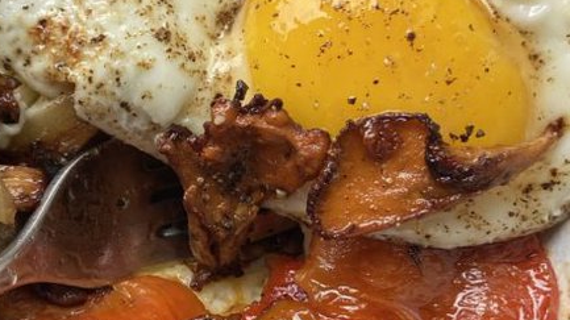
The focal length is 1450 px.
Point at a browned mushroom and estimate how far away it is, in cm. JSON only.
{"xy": [406, 173], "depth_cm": 20.6}
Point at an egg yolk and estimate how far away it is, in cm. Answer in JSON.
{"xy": [382, 41], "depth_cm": 20.8}
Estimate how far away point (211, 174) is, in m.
0.212
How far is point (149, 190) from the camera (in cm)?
22.9
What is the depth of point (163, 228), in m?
0.229
